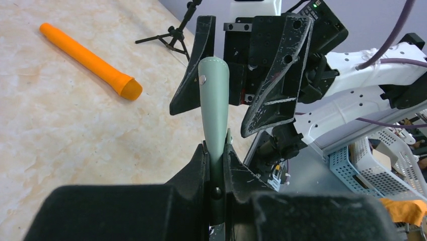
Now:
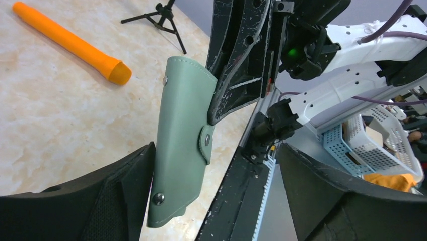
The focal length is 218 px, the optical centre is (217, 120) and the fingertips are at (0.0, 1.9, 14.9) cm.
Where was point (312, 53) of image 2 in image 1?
[313, 79]
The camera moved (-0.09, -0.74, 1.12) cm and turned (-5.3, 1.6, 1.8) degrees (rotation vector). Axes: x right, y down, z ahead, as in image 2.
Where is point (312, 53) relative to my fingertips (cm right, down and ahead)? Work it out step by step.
Same point in image 1: (313, 79)
Lens distortion: small
Corrected for the turn = (313, 79) rotated by (5.3, -1.6, -1.8) degrees = (306, 55)
Parallax in x = 306 - 312 = -6 px, too small to triangulate
Estimated depth ≈ 30.2 cm
Right of the camera ≈ 13.4 cm
Down from the camera ≈ -9.3 cm
From the fingertips = (right, down, depth) - fingertips = (13.4, -9.3, 30.2) - (0.0, 1.9, 14.9) = (13.4, -11.2, 15.3) cm
Between the fingers? no
